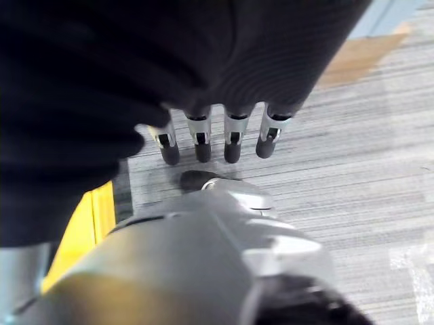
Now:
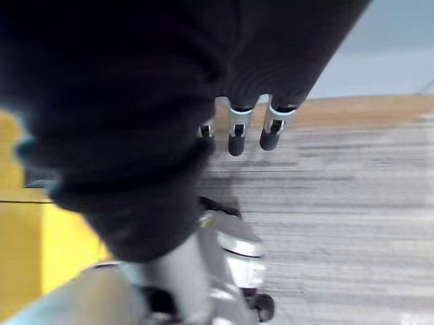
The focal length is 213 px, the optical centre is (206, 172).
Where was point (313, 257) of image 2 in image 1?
[303, 211]
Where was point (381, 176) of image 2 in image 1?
[351, 127]
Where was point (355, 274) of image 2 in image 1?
[342, 220]
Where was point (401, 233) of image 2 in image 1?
[375, 176]
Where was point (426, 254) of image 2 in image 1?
[400, 191]
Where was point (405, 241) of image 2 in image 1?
[381, 182]
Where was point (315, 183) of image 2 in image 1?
[294, 142]
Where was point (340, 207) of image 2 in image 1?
[320, 161]
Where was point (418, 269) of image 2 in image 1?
[396, 206]
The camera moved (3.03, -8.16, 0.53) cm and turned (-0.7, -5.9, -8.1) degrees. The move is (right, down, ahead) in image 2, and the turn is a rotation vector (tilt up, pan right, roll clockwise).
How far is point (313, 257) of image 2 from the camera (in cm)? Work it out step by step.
Same point in image 1: (303, 211)
Lens distortion: small
With the camera's turn undone = (303, 211) rotated by (0.7, 5.9, 8.1) degrees = (324, 226)
Disparity in y = 226 - 257 = -31 px
Pixels from centre = 226 - 172 = 54 px
Depth = (focal length * move down - pixels from centre * move ahead) / disparity = (213 * (-8.16) - 54 * 0.53) / (-31) = (-1738.08 - 28.62) / (-31) = -1766.7 / (-31) = 57.0 cm
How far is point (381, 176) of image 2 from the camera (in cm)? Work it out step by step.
Same point in image 1: (351, 127)
Lens distortion: small
With the camera's turn undone = (351, 127) rotated by (0.7, 5.9, 8.1) degrees = (392, 145)
Disparity in y = 145 - 176 = -31 px
Pixels from centre = 145 - 172 = -27 px
Depth = (focal length * move down - pixels from centre * move ahead) / disparity = (213 * (-8.16) - (-27) * 0.53) / (-31) = (-1738.08 - (-14.31)) / (-31) = -1723.77 / (-31) = 55.6 cm
